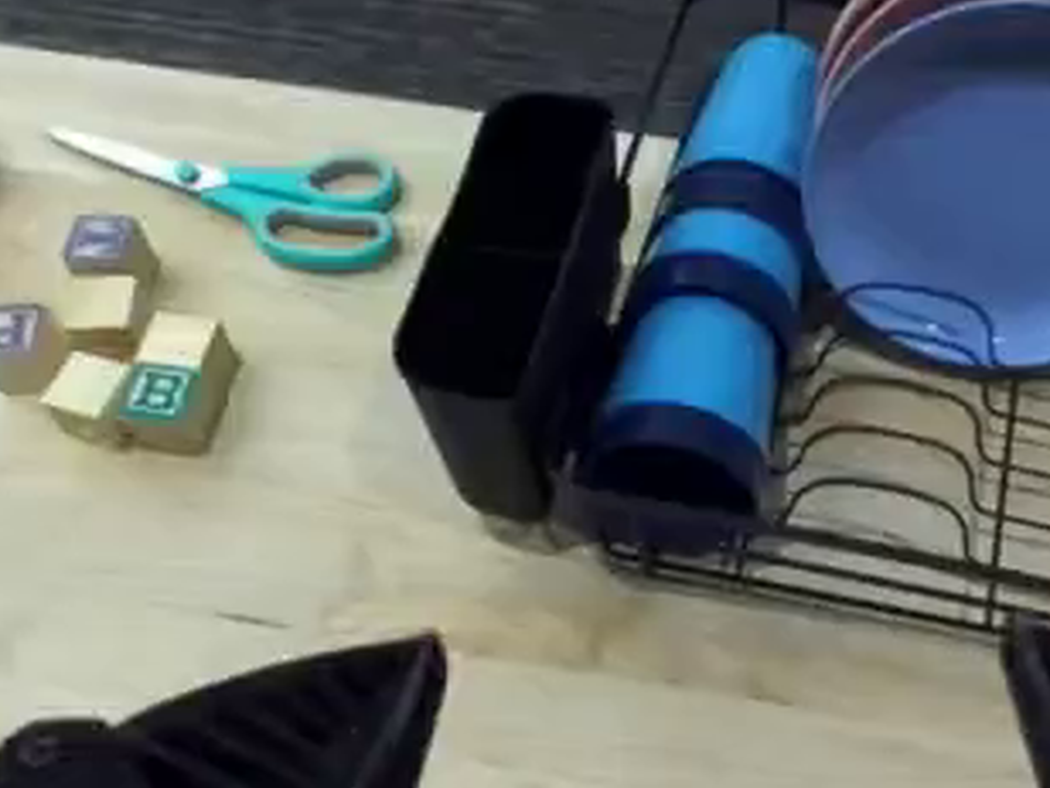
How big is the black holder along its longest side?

I'd put the black holder at 7 inches.

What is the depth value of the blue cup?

About 21 inches from the camera.

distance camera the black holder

Roughly 20 inches.

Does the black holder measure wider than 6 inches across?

no

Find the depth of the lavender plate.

The depth is 21 inches.

